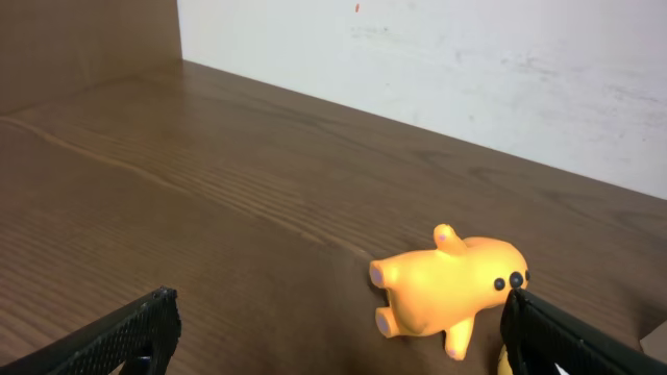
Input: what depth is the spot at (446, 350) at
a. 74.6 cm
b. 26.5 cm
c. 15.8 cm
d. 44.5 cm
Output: b
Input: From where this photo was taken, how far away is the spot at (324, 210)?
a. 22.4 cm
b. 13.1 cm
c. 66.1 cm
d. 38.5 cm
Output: d
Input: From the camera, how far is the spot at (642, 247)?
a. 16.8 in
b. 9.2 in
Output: a
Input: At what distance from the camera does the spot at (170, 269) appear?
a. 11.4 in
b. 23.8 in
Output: a
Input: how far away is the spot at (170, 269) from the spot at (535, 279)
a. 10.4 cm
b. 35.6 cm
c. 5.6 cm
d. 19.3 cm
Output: b
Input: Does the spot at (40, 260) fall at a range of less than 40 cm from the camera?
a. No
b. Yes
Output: b
